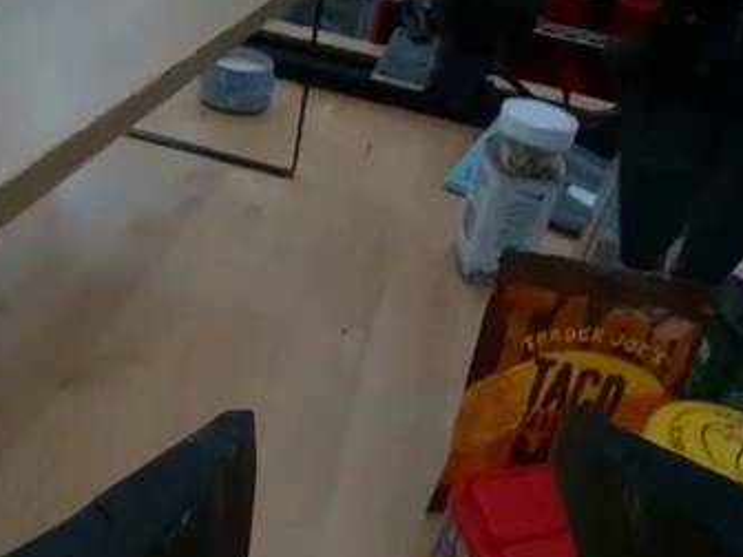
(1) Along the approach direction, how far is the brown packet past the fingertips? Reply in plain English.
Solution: 0.142 metres forward.
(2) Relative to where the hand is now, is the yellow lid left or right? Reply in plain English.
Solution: right
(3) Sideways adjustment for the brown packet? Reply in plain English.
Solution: Around 0.077 metres right.
